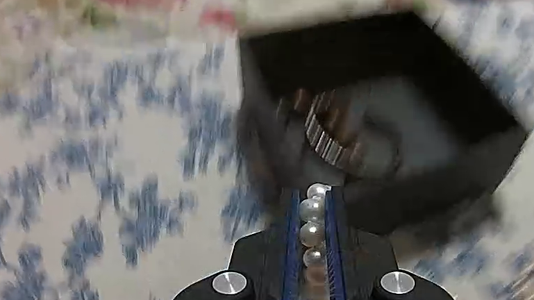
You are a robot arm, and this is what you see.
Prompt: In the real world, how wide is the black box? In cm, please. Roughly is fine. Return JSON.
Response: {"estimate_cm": 16}

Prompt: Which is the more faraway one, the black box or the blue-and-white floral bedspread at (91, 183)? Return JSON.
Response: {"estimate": "black box"}

